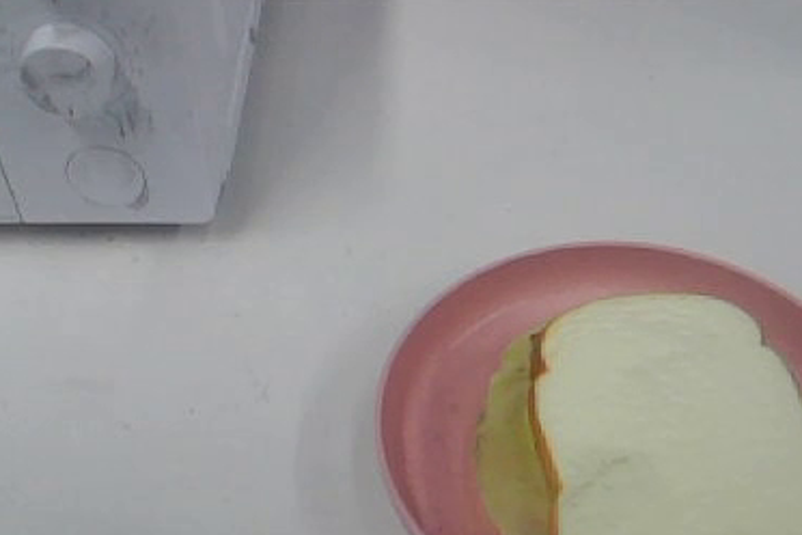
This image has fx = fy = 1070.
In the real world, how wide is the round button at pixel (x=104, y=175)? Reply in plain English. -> Maybe 3.6 centimetres.
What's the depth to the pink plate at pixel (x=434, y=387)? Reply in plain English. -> It's roughly 46.2 centimetres from the lens.
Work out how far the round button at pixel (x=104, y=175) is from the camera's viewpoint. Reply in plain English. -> Depth: 49.9 centimetres.
